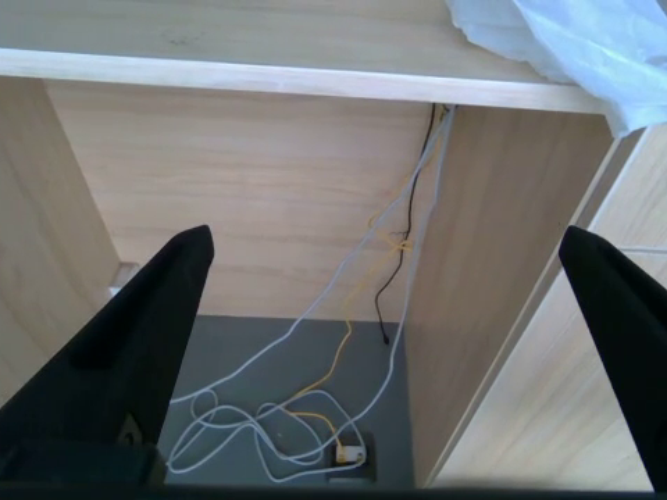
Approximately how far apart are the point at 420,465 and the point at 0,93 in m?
1.076

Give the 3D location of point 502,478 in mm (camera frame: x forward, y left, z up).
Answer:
(849, -320, -433)

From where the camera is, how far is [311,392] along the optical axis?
1194mm

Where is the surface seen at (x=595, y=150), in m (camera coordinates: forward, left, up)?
(0.410, -0.239, 0.090)

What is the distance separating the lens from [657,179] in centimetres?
37.5

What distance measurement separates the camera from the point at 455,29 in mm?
380

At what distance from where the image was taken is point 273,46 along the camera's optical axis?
341 millimetres

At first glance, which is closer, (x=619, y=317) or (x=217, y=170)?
(x=619, y=317)

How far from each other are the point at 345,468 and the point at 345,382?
0.210 m

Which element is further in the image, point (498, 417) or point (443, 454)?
point (443, 454)

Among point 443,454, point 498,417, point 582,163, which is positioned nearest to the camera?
point 582,163

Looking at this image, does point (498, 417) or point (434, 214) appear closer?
point (498, 417)

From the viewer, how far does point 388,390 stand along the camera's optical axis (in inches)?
47.19

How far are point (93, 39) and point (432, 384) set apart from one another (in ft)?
2.776

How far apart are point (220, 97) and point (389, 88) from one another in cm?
63.9

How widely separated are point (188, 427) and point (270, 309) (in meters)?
0.369

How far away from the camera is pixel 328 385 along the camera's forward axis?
120.7 cm

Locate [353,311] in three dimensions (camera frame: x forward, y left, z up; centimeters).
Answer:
(129.1, -5.9, -17.5)

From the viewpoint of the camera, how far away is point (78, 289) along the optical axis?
3.369 feet

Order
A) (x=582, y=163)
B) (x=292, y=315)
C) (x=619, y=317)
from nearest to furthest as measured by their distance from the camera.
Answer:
(x=619, y=317)
(x=582, y=163)
(x=292, y=315)

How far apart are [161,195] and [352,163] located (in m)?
0.440

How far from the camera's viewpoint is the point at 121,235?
3.800 ft

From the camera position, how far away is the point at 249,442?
112.9 cm
